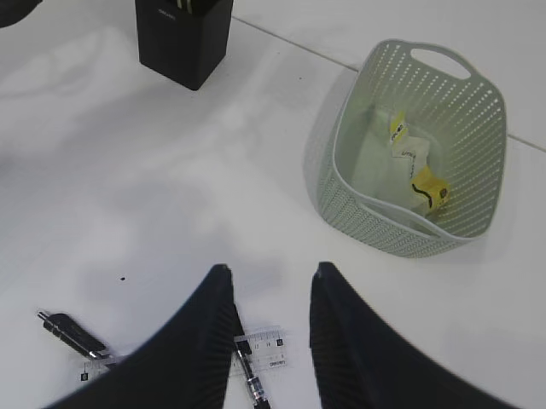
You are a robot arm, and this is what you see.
[request] Is the robot's tool lined up with the black pen holder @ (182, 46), allowing 4 centimeters of error?
[reply] No
[request] Do we move right or left to line up with the basket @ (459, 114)?
[reply] Right
[request] Please tell me if, in the camera image, the end effector must shift up or down to be aimed at the ruler @ (268, 342).
[reply] Down
[request] What's the approach distance from the fingertips to the ruler @ (268, 342)?
[reply] 16.4 centimeters
[request] Along the tool's pointing axis, how far past the tip is the black pen holder?
[reply] 34.4 centimeters
